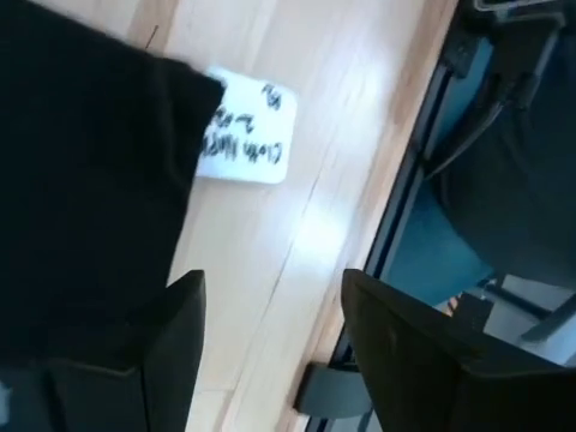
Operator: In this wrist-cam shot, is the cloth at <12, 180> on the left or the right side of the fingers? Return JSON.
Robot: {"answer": "left"}
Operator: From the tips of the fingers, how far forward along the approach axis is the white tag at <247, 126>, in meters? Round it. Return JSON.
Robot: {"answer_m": 0.05}
